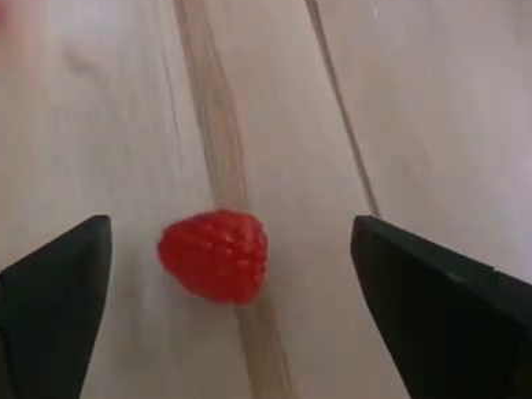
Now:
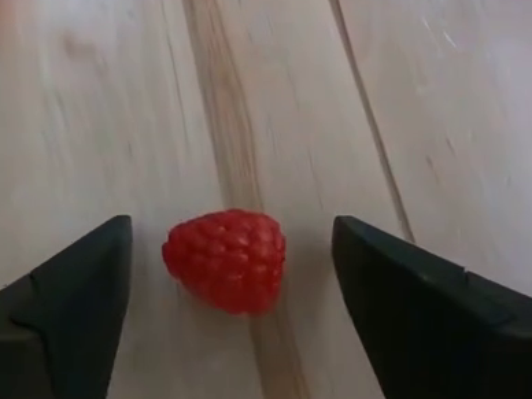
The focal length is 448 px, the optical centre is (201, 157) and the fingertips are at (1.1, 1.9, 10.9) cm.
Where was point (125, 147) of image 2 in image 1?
[124, 153]
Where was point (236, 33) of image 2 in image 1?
[226, 50]
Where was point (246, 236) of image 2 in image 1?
[231, 234]
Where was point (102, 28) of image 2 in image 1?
[103, 45]
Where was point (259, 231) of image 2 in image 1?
[243, 229]
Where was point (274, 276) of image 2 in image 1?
[257, 269]
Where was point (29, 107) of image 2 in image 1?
[37, 118]
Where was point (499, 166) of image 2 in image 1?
[468, 178]
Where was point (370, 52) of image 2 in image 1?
[351, 70]
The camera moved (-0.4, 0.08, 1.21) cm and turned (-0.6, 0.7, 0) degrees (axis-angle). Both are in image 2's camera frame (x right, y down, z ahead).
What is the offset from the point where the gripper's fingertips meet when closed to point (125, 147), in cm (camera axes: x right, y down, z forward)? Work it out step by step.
Same point in image 1: (124, 153)
Lens distortion: small
With the camera's turn undone = (124, 153) rotated by (0.6, -0.7, 0) degrees = (118, 148)
Disparity in x = 118 - 125 = -7 px, too small to triangulate
Estimated depth: about 12.3 cm
Right of the camera = (x - centre x) * depth / focal length = (125 - 201) * 12.3 / 448 = -2.1 cm
Down from the camera = (y - centre y) * depth / focal length = (147 - 157) * 12.3 / 448 = -0.3 cm
From the fingertips = (right, down, depth) - fingertips = (-2.1, -0.3, 12.3) - (1.1, 1.9, 10.9) = (-3.2, -2.2, 1.4) cm
Would the fingertips close on that exact spot? no
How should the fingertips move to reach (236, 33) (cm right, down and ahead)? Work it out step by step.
Same point in image 1: (226, 50)
Lens distortion: small
With the camera's turn undone = (226, 50) rotated by (0.6, -0.7, 0) degrees = (221, 45)
Disparity in x = 221 - 236 = -15 px
Pixels from centre = 221 - 201 = 20 px
Depth = (focal length * move right - pixels from centre * move ahead) / disparity = (448 * (-0.4) - 20 * 1.21) / (-15) = (-179.2 - 24.2) / (-15) = -203.4 / (-15) = 13.6 cm
Right of the camera = (x - centre x) * depth / focal length = (236 - 201) * 13.6 / 448 = 1.1 cm
Down from the camera = (y - centre y) * depth / focal length = (33 - 157) * 13.6 / 448 = -3.8 cm
From the fingertips = (right, down, depth) - fingertips = (1.1, -3.8, 13.6) - (1.1, 1.9, 10.9) = (0.0, -5.7, 2.7) cm
Would the fingertips close on that exact spot? no
